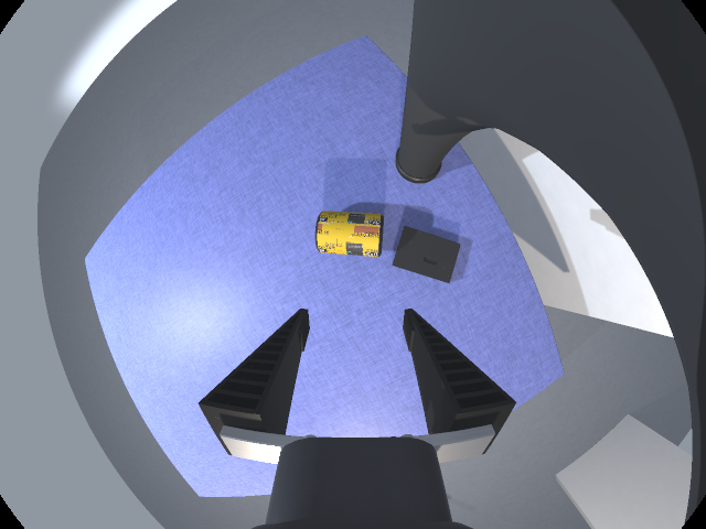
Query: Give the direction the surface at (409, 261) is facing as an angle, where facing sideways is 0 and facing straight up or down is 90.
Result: 90 deg
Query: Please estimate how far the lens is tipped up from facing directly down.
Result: 7 deg
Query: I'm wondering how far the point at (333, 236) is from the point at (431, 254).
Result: 0.175 meters
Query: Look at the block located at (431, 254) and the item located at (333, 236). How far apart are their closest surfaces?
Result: 0.024 meters
